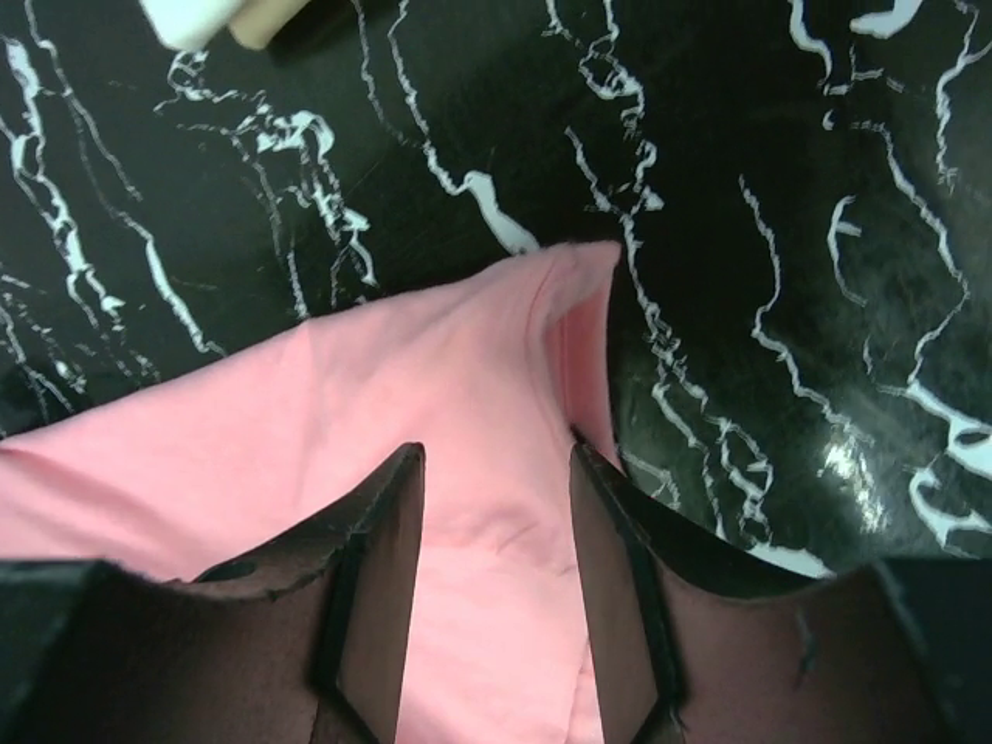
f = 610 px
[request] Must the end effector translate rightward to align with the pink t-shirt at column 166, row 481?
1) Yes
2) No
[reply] 2
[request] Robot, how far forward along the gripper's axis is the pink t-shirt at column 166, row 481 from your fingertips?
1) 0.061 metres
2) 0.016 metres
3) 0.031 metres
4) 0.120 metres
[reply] 1
